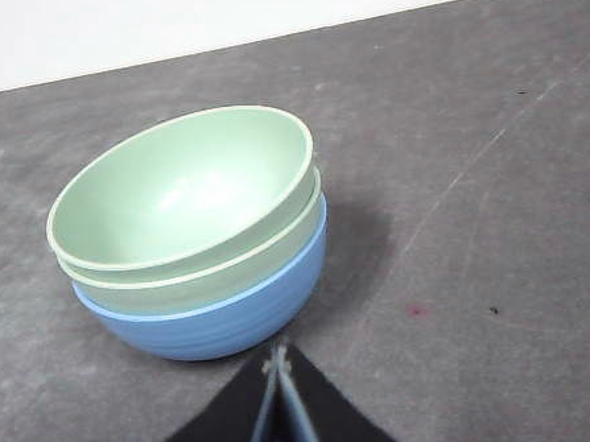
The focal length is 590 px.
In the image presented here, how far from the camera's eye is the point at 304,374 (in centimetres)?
11.1

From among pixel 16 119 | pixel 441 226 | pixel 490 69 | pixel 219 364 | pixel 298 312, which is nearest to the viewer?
pixel 219 364

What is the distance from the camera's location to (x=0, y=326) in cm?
37.0

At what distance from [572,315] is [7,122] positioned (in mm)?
667

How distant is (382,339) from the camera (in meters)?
0.29

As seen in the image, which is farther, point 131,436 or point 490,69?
point 490,69

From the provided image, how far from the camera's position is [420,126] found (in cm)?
46.9

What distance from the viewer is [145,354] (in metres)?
0.32

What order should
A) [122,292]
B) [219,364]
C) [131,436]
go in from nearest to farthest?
1. [122,292]
2. [131,436]
3. [219,364]

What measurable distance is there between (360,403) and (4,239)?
0.34m

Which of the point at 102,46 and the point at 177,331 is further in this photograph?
the point at 102,46

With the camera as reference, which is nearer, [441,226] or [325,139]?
[441,226]

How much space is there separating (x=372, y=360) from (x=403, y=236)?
98 millimetres

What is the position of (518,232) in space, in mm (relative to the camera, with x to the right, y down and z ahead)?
(124, 7, 335)

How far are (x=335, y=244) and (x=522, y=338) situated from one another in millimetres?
127

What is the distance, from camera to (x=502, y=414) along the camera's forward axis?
9.55 inches

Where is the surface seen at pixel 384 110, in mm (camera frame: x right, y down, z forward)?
(75, -93, 508)

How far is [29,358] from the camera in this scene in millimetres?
337

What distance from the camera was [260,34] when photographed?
0.76 meters

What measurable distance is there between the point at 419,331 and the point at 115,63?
25.55 inches

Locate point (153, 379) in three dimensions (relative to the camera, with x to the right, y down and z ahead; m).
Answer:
(-0.073, 0.082, 0.302)

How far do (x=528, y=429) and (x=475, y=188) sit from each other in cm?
18.1

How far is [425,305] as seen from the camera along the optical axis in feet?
1.00
